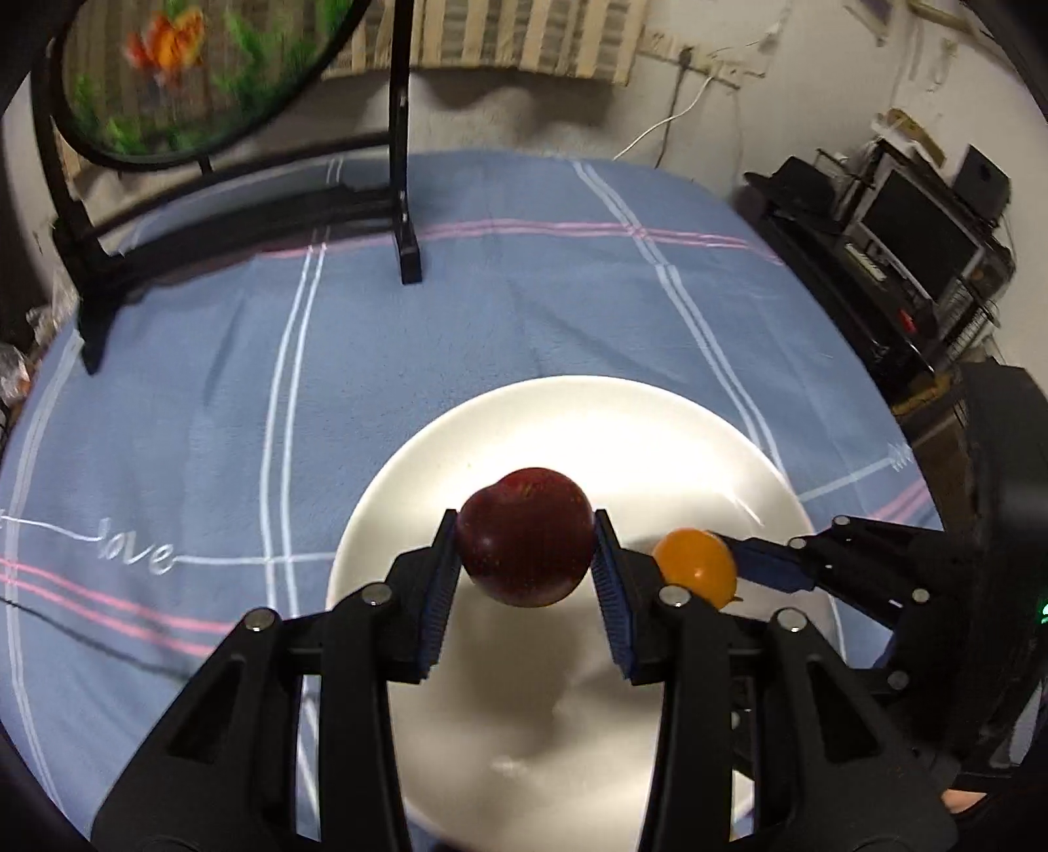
(1) What's the camera depth reading for the red fruit located at (525, 537)?
Solution: Roughly 9.3cm from the viewpoint.
(2) What's the camera depth reading for the small orange fruit located at (693, 560)?
Solution: Roughly 13.6cm from the viewpoint.
(3) What's the camera depth reading for the white oval plate?
Solution: Roughly 13.6cm from the viewpoint.
